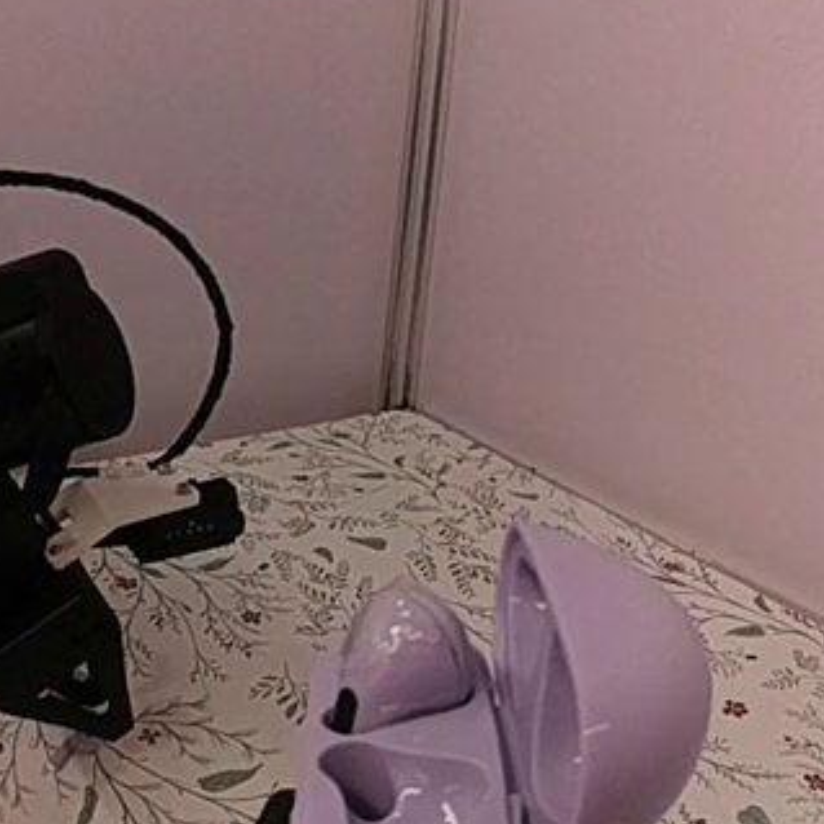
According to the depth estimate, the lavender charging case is 0.07 metres from the camera.
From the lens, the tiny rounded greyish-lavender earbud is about 0.09 metres away.
